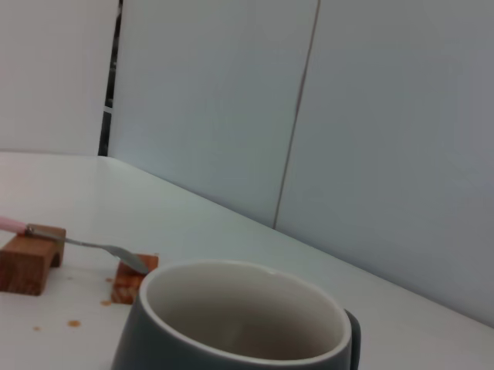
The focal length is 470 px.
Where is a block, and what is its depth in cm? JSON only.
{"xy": [28, 257], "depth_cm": 31.5}
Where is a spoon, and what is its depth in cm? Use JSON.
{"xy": [129, 258], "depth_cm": 35.1}
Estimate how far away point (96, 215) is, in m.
0.522
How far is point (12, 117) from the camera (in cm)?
72.7
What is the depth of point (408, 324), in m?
0.407
